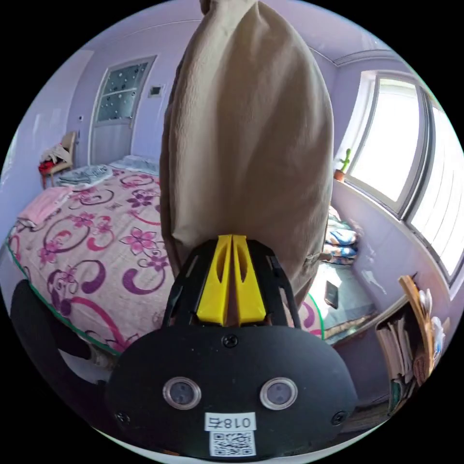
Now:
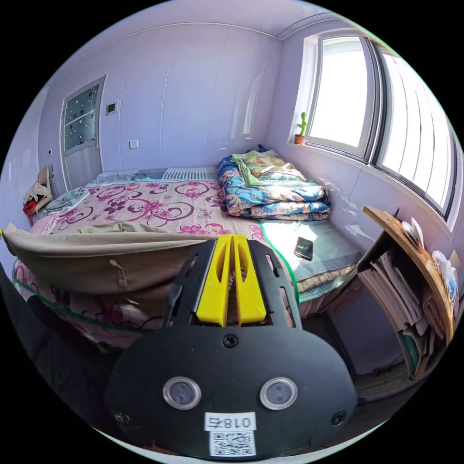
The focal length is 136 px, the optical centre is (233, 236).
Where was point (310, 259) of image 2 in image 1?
[336, 307]
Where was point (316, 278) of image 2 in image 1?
[338, 327]
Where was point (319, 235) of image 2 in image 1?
[343, 280]
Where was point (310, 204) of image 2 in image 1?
[342, 249]
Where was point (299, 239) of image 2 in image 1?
[327, 283]
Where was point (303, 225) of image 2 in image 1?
[330, 267]
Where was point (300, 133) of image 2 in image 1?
[341, 169]
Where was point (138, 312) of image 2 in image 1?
hidden
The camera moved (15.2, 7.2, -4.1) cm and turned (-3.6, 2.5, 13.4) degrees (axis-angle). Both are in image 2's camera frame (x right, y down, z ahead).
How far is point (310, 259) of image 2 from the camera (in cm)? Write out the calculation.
Same point in image 1: (336, 307)
Lens distortion: too large to triangulate
Depth ≈ 50.7 cm
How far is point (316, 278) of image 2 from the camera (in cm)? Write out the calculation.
Same point in image 1: (338, 327)
Lens distortion: too large to triangulate
Depth ≈ 44.9 cm
